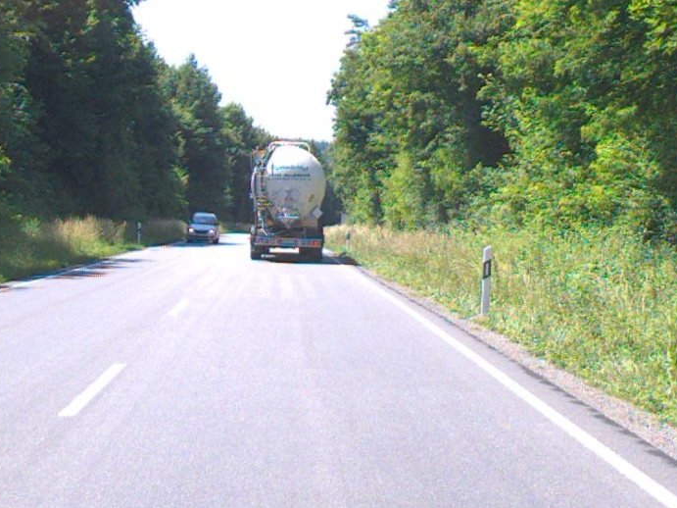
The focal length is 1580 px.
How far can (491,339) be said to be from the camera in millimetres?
20097

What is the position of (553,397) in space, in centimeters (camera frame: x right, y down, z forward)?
(182, 116, 1349)

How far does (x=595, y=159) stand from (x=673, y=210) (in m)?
9.72

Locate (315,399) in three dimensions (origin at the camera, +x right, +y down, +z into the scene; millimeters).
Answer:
(-185, 1153, 13173)

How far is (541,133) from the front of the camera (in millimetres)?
40012

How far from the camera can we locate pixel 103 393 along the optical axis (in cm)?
1346

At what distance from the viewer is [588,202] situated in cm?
3601

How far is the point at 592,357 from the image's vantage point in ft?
54.9

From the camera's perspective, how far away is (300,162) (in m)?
52.3

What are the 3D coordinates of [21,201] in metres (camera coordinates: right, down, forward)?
(-14.02, -2.21, 69.72)

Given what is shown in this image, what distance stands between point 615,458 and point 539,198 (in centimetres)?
3340

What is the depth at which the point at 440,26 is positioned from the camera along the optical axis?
57.0 meters

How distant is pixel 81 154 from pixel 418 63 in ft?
83.2

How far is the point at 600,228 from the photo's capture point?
1329 inches

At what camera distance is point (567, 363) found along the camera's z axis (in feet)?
56.5
